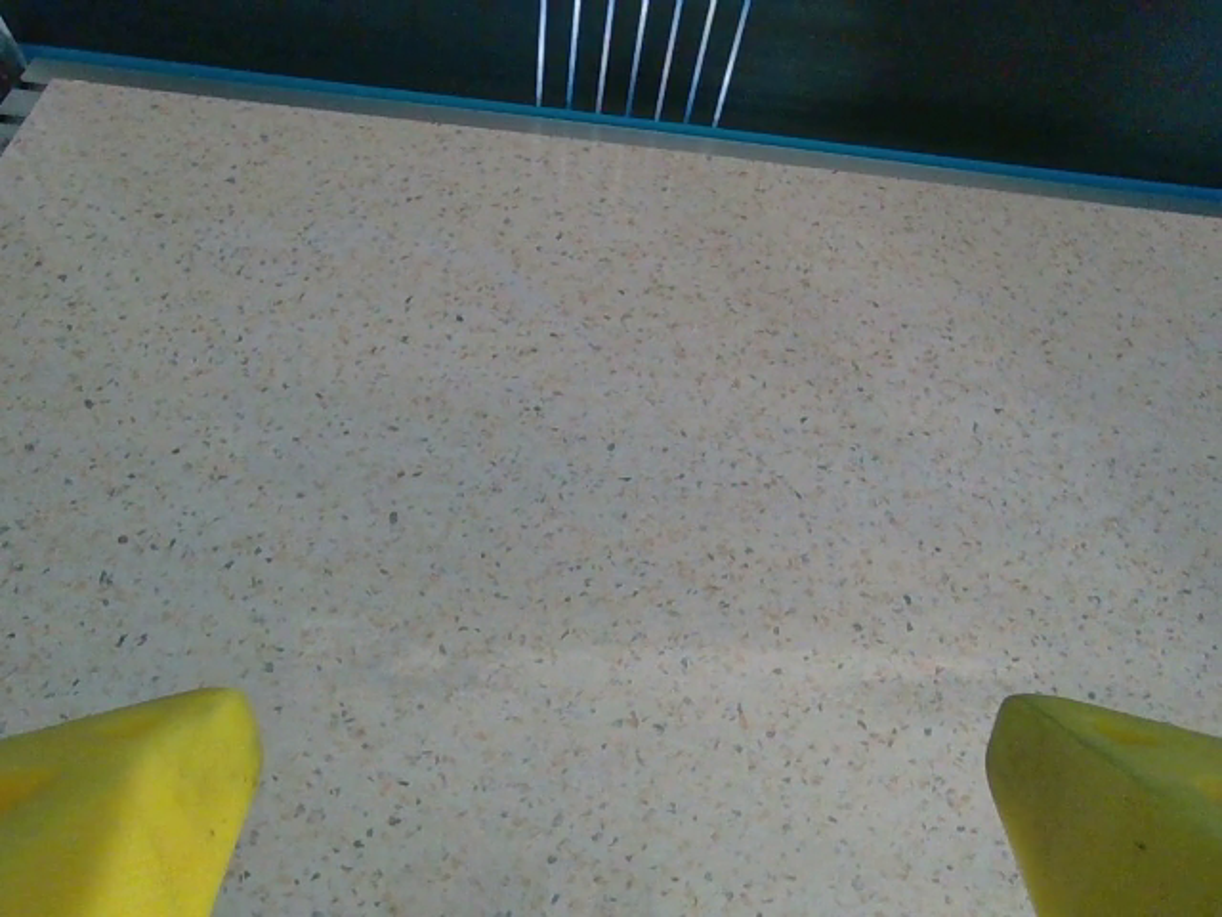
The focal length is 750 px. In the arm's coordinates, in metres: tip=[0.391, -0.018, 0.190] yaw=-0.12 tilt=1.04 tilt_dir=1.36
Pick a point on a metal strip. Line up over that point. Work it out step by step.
Metal strip: pixel (722, 90)
Spot straight below the gripper: (541, 848)
Gap right in the image ≈ 0.083 m
Gap up in the image ≈ 0.406 m
Image right, in the arm's axes = (cos(yaw), sin(yaw)) = (cos(-0.12), sin(-0.12)) = (0.993, -0.120)
Image up, in the arm's axes = (-sin(yaw), cos(yaw)) = (0.120, 0.993)
Move = gap right × image right + gap up × image up = 0.083 × (0.993, -0.120) + 0.406 × (0.120, 0.993) = (0.131, 0.393) m
Goal = tip + move = (0.391, -0.018) + (0.131, 0.393) = (0.522, 0.375) m
Distance to move = √(0.131² + 0.393²) = 0.414 m
Lined up before the move (within 0.02 m)? 0.414 ≥ 0.02, so no
